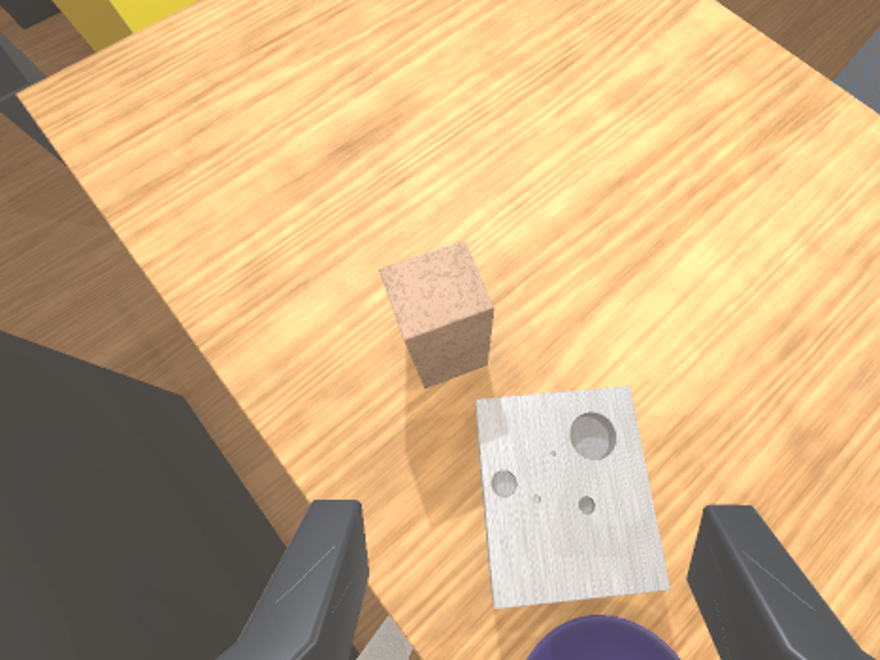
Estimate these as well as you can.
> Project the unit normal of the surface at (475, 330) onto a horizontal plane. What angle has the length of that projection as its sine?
90 degrees
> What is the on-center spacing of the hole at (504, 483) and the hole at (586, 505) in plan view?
7.2cm
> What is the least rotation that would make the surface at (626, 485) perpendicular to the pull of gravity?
0 degrees
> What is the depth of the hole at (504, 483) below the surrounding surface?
1.2cm
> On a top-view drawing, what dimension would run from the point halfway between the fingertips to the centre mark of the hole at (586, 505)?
8.5cm
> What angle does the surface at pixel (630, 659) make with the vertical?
59 degrees
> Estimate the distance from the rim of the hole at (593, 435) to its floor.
2.5cm
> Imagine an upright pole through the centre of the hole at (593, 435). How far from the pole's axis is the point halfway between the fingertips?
11.3cm
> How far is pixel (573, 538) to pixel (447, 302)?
22.1cm
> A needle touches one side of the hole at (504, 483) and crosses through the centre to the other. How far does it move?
2.2cm
